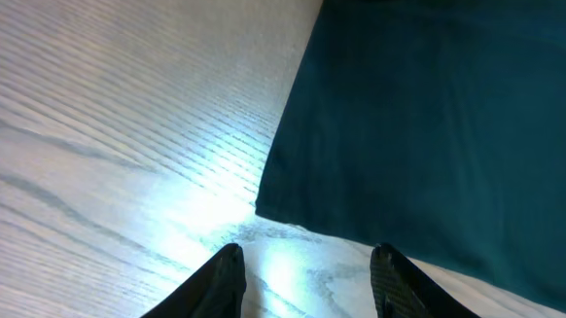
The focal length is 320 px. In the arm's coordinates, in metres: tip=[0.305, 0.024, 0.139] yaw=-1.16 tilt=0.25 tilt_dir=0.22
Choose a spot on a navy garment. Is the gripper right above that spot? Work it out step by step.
Navy garment: at (443, 155)
Where the gripper would land: (298, 149)
Error right in the image: about 0.115 m
Error up in the image: about -0.003 m
Image right, in the arm's axes = (cos(yaw), sin(yaw)) = (cos(-1.16), sin(-1.16)) = (0.399, -0.917)
Image up, in the arm's axes = (-sin(yaw), cos(yaw)) = (0.917, 0.399)
Move = error right * image right + error up * image up = 0.115 * (0.399, -0.917) + (-0.003) * (0.917, 0.399) = (0.043, -0.107) m
Goal = tip + move = (0.305, 0.024) + (0.043, -0.107) = (0.348, -0.083) m
Length of the move = sqrt(0.043^2 + (-0.107)^2) = 0.115 m
Lined up (within 0.02 m)? 0.115 >= 0.02, so no
